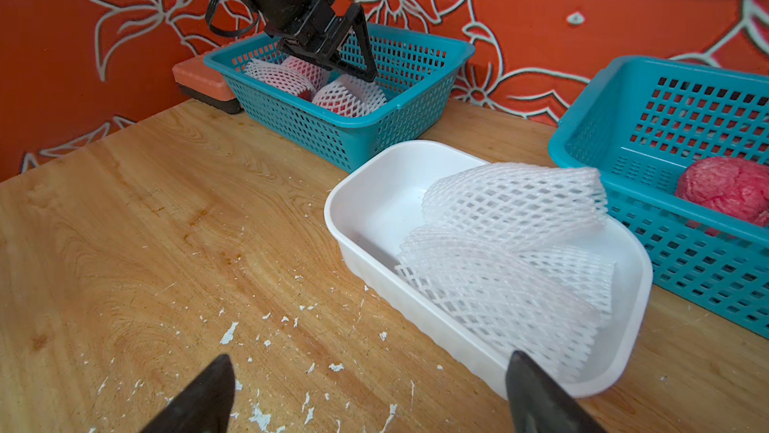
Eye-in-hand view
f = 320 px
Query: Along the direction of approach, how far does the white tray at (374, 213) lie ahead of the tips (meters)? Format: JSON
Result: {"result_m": 0.25}
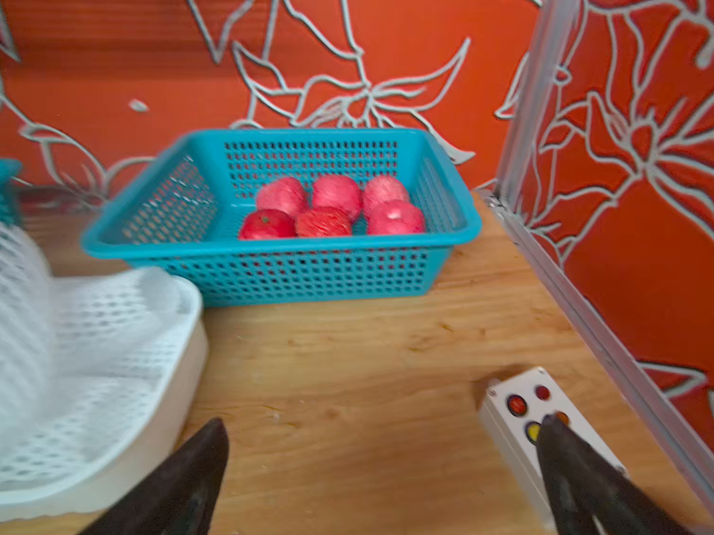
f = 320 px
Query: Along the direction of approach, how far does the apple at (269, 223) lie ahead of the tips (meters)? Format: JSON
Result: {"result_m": 0.27}
